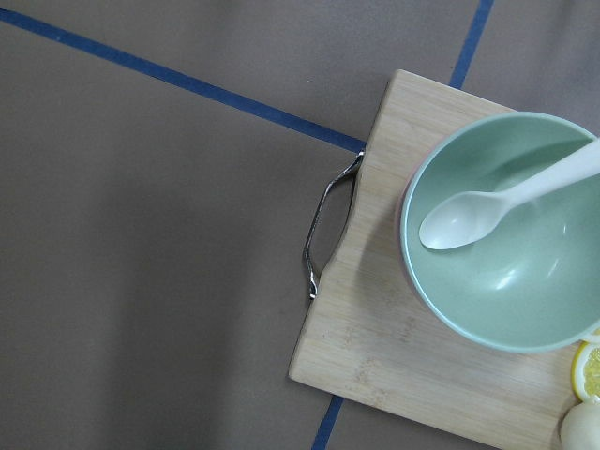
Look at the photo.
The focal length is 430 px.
Q: quick q: the point at (447, 217) under 10 centimeters from the cam?
A: nope
Q: Camera-to-point at (376, 90) range?
A: The depth is 32.1 centimeters.
Q: In this image, is the point at (110, 217) over 40 centimeters away from the camera?
A: nope
